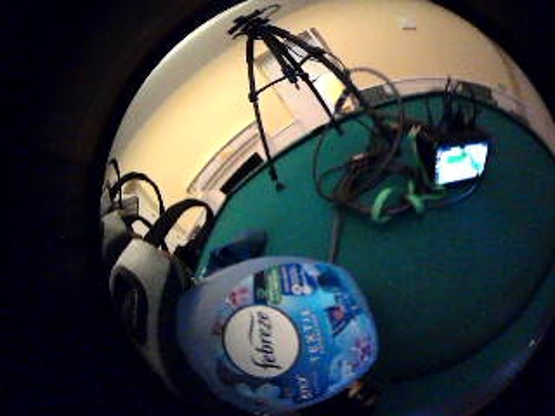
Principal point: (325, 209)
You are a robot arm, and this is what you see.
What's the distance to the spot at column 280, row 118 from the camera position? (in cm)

It's 243.6 centimeters away.

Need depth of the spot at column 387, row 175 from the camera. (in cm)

Roughly 30.9 centimeters from the viewpoint.

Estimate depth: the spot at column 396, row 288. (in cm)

Somewhere near 15.6 centimeters.

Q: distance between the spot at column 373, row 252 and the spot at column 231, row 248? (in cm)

Just about 33.0 centimeters.

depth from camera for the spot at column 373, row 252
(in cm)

Close to 21.2 centimeters.

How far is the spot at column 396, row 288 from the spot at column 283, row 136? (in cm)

roughly 310.6 centimeters

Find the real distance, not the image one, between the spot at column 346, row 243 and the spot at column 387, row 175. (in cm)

That's roughly 18.8 centimeters.

